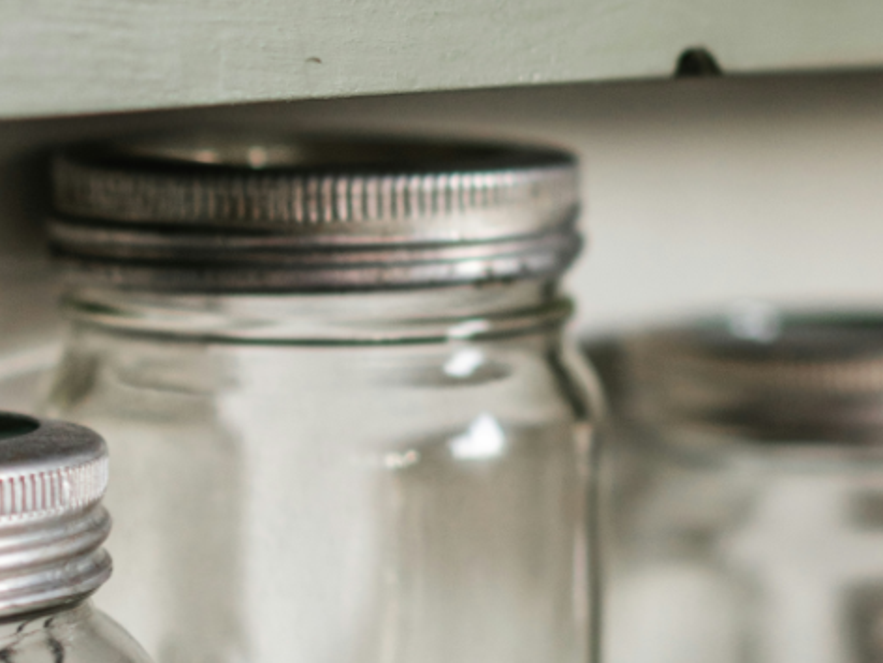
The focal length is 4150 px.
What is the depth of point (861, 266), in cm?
87.7
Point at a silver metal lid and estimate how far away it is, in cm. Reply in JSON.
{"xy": [313, 212], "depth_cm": 68.9}
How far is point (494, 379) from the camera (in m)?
0.731
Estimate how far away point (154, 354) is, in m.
0.718
